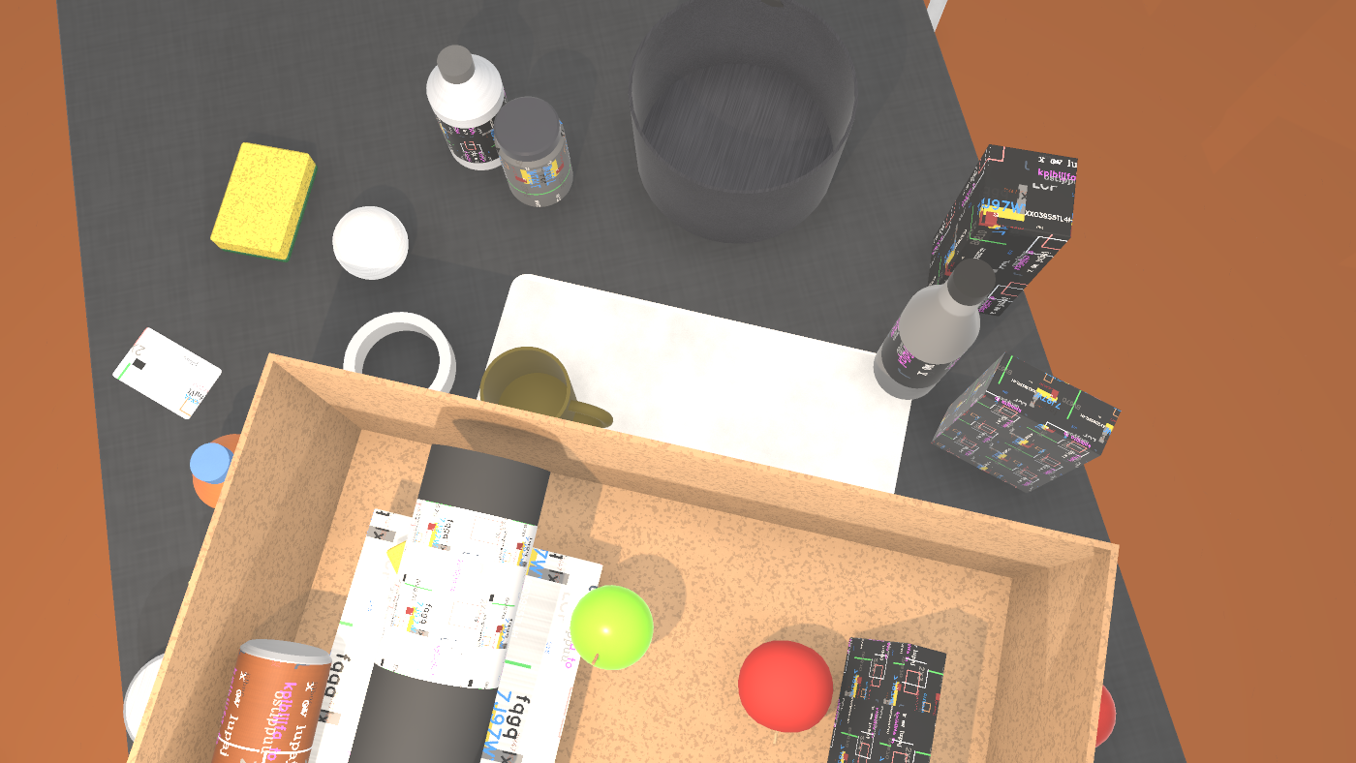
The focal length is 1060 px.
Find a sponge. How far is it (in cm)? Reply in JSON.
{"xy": [264, 202], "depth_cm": 98.5}
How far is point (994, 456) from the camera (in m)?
0.899
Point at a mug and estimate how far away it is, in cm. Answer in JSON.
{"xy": [538, 387], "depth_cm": 96.3}
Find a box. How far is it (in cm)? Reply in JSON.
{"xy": [1007, 220], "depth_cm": 81.0}
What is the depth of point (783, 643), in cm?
85.2
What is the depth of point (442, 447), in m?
0.739
